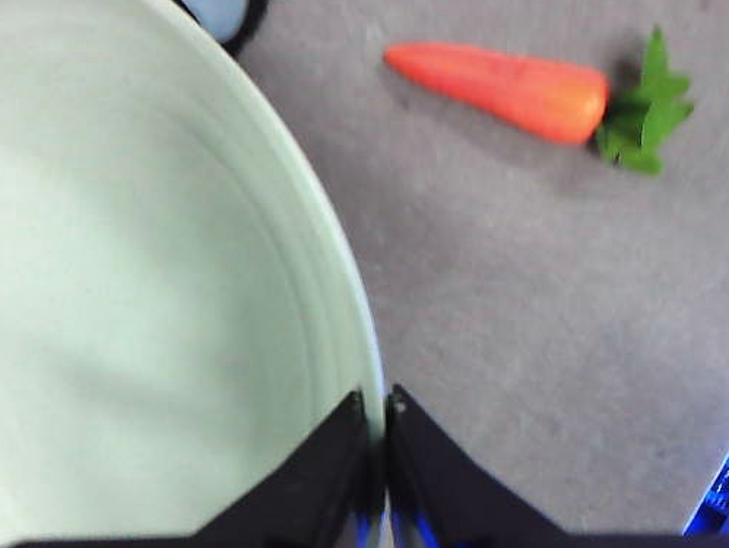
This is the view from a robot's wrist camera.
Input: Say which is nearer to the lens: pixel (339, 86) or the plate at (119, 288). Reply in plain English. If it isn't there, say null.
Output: Of the plate at (119, 288) and pixel (339, 86), the one nearer the lens is the plate at (119, 288).
